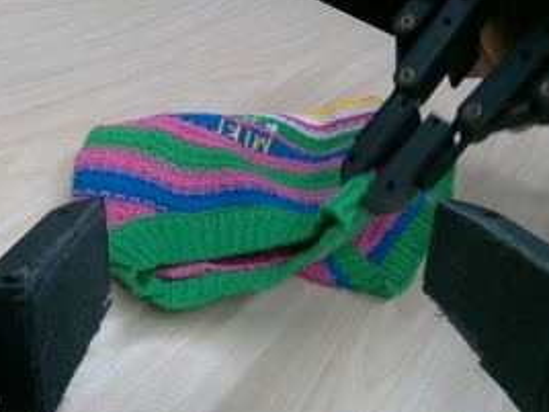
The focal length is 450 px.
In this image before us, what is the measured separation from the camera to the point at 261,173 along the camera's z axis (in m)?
0.222

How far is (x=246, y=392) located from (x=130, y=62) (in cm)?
24.0

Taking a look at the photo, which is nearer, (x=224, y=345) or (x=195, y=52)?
(x=224, y=345)

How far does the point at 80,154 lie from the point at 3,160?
0.047 meters

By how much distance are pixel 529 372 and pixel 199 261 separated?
5.21 inches

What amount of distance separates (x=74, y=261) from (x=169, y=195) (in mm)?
121

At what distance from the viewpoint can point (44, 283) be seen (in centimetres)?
6.2

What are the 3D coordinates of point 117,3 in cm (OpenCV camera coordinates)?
(-13.6, -17.6, 37.0)

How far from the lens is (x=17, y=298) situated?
58 mm

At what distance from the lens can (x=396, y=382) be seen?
7.28 inches

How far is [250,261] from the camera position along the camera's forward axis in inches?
7.58

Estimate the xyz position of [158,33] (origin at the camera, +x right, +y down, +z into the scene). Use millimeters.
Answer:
(-94, -139, 349)

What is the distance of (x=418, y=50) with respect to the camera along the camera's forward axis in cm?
17.5

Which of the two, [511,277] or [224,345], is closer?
[511,277]

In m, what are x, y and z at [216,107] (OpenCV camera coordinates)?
(-0.040, -0.066, 0.294)

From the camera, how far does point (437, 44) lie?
0.569 ft

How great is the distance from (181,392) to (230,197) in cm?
8.4

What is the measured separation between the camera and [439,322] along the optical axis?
0.215 metres

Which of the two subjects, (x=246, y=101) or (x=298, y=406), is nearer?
(x=298, y=406)

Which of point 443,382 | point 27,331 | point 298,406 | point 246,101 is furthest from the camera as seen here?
point 246,101

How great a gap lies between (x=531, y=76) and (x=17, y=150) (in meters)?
0.223

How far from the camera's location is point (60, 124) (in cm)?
23.7

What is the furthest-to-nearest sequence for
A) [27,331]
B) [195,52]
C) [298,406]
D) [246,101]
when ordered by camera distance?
[195,52] > [246,101] > [298,406] > [27,331]
